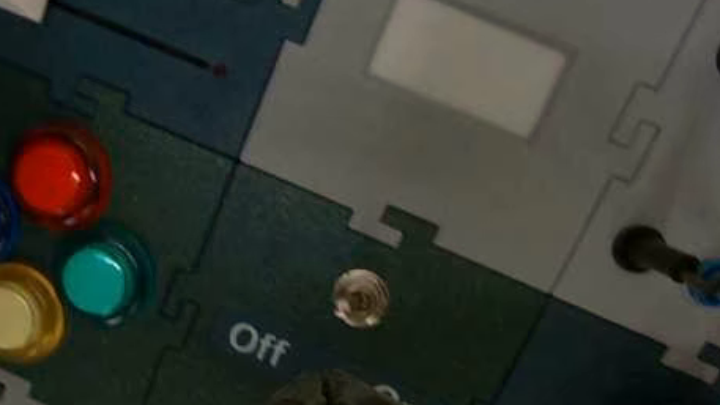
**Not the length, the width: how wide is the top switch near column 356, row 295?**
1.7 centimetres.

**Find the distance between the top switch near column 356, row 295 and the camera.**
20.8 centimetres.

